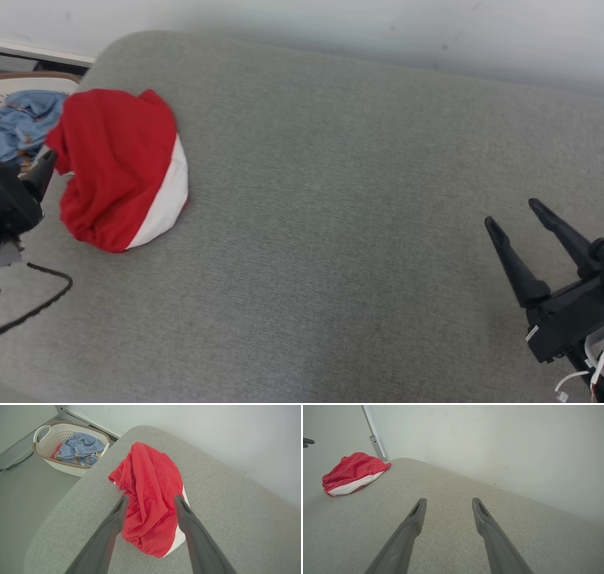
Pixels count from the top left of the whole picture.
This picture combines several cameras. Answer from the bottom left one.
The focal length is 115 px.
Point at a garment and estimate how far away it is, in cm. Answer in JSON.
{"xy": [150, 498], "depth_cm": 19.5}
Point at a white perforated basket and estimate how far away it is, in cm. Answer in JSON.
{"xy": [69, 469], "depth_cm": 50.1}
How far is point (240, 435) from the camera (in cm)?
41.4
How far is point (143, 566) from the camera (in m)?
0.201
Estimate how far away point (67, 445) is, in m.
0.544
